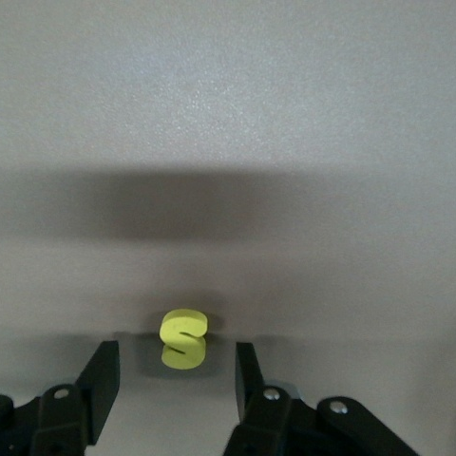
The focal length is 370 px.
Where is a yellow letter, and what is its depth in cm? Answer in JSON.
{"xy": [183, 325], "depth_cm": 15.7}
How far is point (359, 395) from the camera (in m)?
0.17
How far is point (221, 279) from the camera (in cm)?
15.9
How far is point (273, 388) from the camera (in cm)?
11.6
